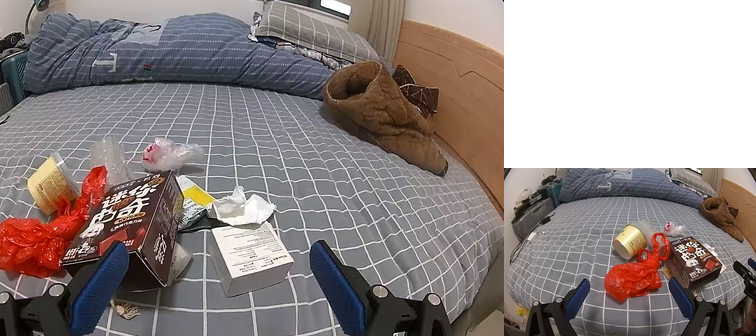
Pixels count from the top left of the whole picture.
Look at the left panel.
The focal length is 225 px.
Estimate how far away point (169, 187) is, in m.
0.245
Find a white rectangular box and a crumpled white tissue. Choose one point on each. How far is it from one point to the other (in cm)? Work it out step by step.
White rectangular box: pixel (252, 258), depth ≈ 21.4 cm
Crumpled white tissue: pixel (241, 207), depth ≈ 26.3 cm
Gap in the image plane ≈ 4.7 cm
Depth gap = 26.3 - 21.4 = 4.9 cm
Total distance = √(gap in the image plane² + depth gap²) = √(4.7² + 4.9²) = 6.8 cm
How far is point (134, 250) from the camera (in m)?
0.144
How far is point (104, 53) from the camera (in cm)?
75.1
